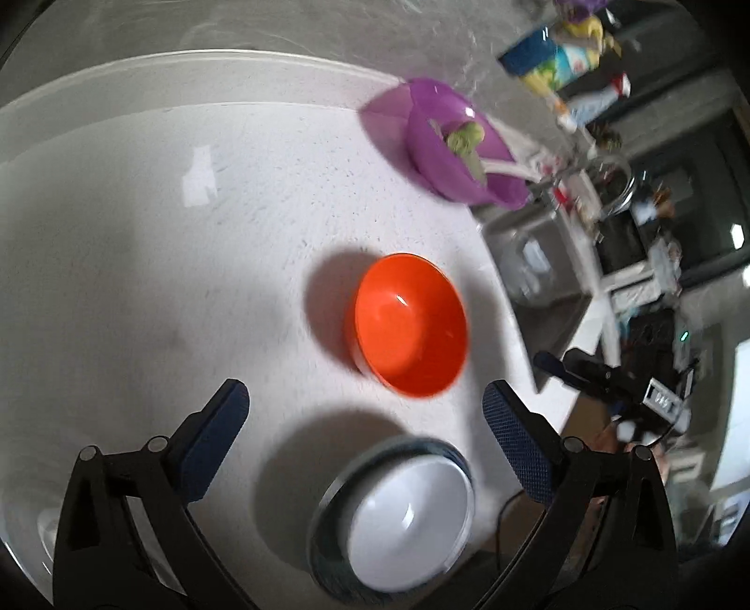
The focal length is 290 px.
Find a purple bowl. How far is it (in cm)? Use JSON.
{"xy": [436, 102], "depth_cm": 36.4}
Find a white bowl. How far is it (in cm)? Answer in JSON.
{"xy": [404, 526], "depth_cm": 20.1}
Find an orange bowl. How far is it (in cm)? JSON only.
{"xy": [407, 333], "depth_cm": 26.7}
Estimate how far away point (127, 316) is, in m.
0.15
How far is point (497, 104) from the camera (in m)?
0.47
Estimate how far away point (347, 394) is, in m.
0.22
